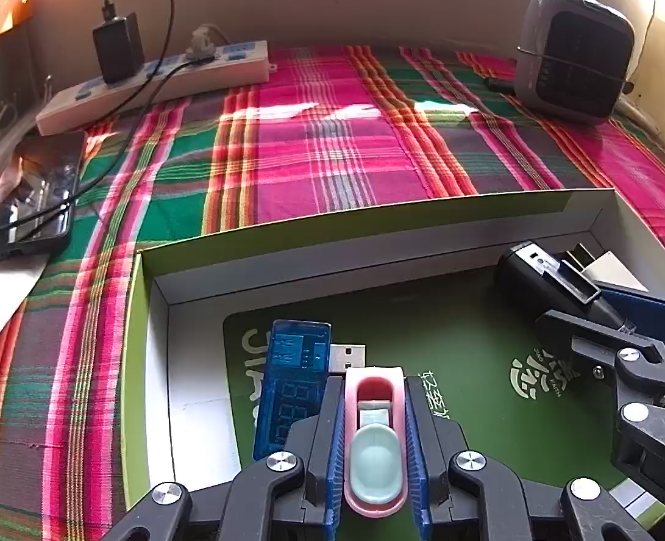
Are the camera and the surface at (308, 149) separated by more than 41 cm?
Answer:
nope
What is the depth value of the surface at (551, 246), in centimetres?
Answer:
17.7 cm
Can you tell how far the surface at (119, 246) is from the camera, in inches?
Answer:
7.1 in
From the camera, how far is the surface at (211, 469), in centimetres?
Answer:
11.1 cm
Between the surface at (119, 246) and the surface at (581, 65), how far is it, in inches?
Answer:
15.3 in
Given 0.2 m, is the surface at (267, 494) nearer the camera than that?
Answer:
yep
